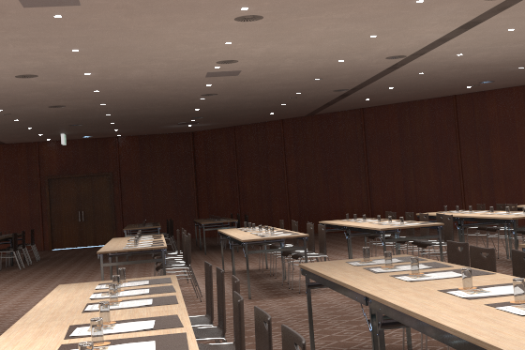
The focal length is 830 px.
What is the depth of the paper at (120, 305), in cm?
510.0
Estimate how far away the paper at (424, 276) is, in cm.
538.4
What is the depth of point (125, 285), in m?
6.368
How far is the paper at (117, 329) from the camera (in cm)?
414.7
